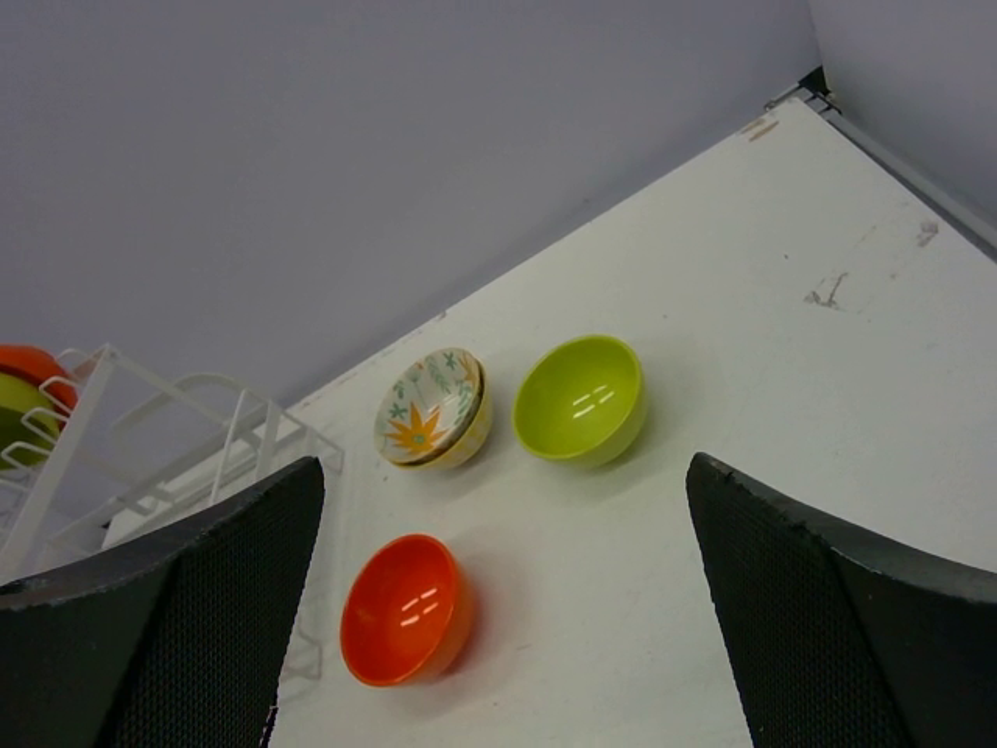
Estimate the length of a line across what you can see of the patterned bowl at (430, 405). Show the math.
True size ≈ 12.0 cm
Endpoints: (384, 458), (472, 359)
Size in pixels = √((472 - 384)² + (458 - 359)²) = 132 px
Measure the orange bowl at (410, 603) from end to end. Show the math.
True size ≈ 10.7 cm
Endpoints: (374, 684), (443, 544)
Size in pixels = √((443 - 374)² + (684 - 544)²) = 156 px
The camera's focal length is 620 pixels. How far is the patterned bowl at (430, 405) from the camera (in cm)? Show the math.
Distance = focal length · true size / size in pixels = 620 · 12.0 / 132 = 56.4 cm
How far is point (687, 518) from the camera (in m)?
0.423
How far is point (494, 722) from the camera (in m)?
0.418
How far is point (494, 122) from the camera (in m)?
0.625
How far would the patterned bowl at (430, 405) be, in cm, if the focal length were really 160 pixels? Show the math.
Distance = focal length · true size / size in pixels = 160 · 12.0 / 132 = 14.5 cm
